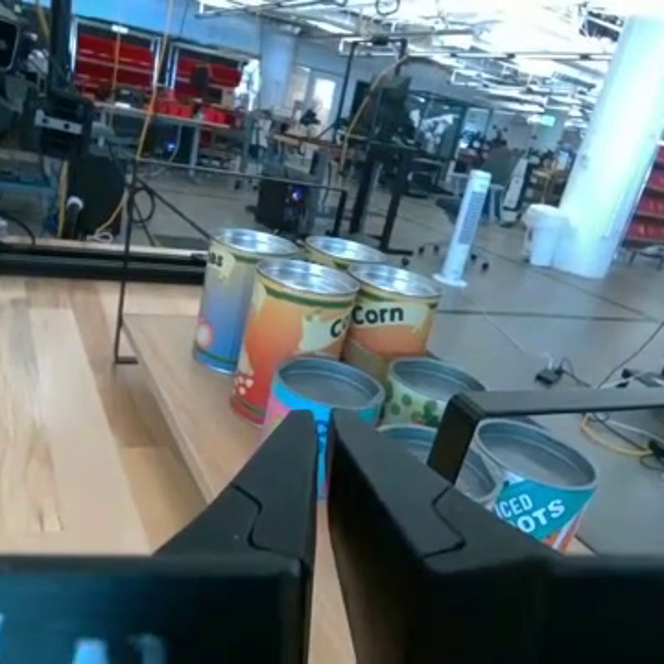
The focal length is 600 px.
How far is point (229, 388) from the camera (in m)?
0.45
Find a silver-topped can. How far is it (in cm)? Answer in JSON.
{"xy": [242, 248], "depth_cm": 44.6}
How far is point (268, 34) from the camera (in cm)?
419.1
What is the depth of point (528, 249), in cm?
460.4
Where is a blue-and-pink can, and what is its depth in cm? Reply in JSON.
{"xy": [320, 386], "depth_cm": 35.3}
